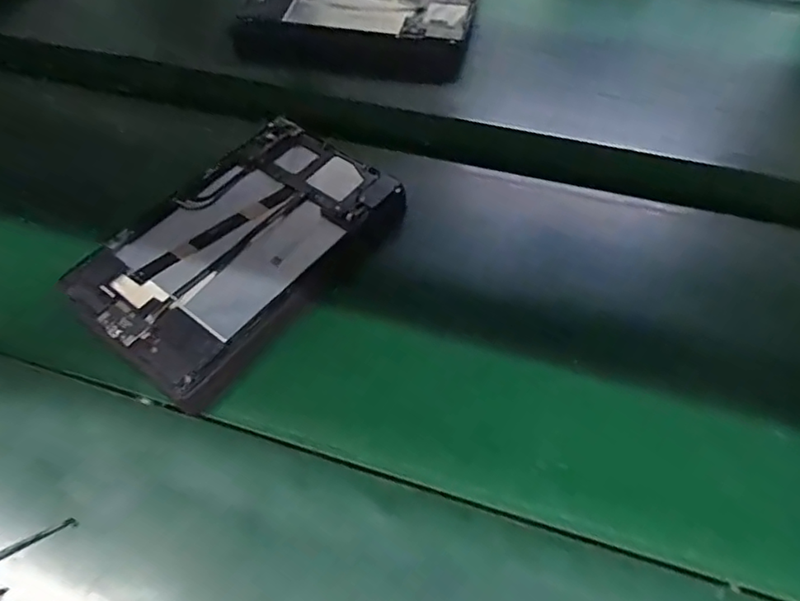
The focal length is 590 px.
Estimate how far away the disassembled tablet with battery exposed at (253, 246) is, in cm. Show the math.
Opposite edges: (121, 353), (337, 149)
Actual size: about 24.5 cm
Size in the image = sqrt((337 - 121)^2 + (353 - 149)^2) = 297 px
Distance from the camera = focal length * actual size / size in the image = 590 * 24.5 / 297 = 48.7 cm
